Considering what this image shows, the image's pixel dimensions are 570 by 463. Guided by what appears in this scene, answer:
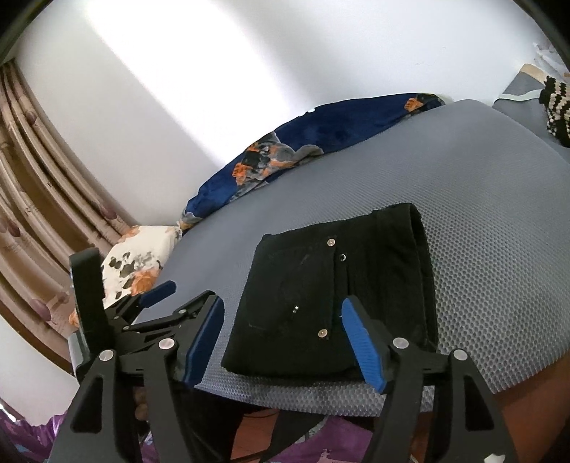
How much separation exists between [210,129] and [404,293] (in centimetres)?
74.6

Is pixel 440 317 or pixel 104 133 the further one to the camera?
pixel 104 133

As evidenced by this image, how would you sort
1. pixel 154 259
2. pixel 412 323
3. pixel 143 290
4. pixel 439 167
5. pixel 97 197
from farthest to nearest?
1. pixel 97 197
2. pixel 154 259
3. pixel 143 290
4. pixel 439 167
5. pixel 412 323

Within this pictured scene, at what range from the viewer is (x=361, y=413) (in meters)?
0.144

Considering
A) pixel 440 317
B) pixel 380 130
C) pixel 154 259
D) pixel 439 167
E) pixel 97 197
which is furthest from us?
pixel 97 197

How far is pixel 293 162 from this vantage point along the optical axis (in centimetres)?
61.1

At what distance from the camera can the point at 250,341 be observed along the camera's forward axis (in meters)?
0.229

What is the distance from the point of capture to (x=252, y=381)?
23.3cm

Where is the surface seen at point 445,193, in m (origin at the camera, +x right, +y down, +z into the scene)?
(0.230, -0.057, 0.255)

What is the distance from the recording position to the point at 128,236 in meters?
0.895

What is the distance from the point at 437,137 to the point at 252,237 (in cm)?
46.5

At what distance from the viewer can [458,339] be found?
0.136m

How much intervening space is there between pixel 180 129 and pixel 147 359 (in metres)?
0.830

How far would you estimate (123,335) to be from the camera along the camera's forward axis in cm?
14.0

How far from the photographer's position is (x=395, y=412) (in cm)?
4.0

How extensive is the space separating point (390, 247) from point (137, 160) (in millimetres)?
1034

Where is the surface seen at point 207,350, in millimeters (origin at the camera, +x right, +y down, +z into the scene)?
(-33, 50, 80)

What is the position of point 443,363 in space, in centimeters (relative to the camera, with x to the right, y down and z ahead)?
(6.1, 4.9, 5.7)

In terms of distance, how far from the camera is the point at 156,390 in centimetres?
4.5

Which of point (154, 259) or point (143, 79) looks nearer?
point (143, 79)

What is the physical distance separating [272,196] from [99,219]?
1.021m

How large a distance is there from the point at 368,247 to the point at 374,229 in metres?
0.019
